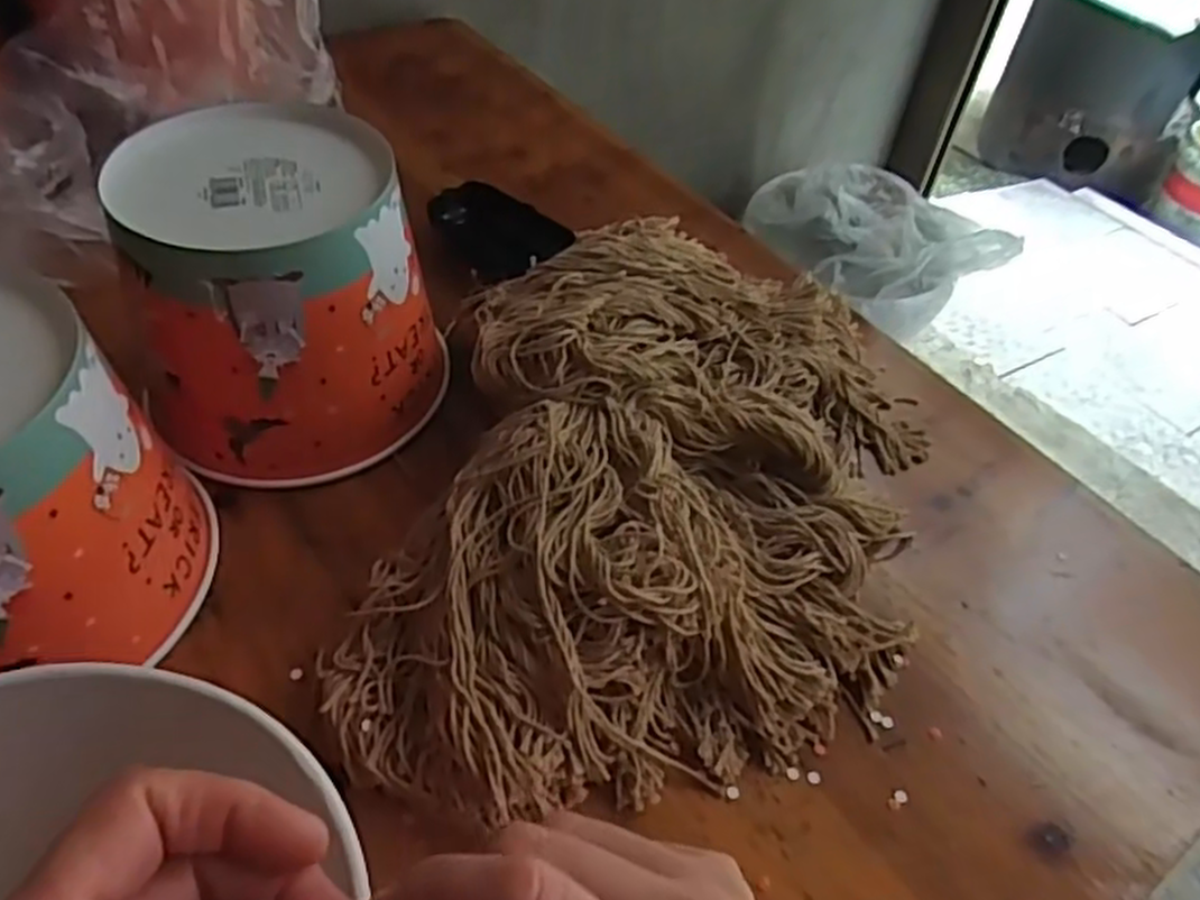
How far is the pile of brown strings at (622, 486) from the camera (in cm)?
43.0
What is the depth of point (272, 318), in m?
0.384
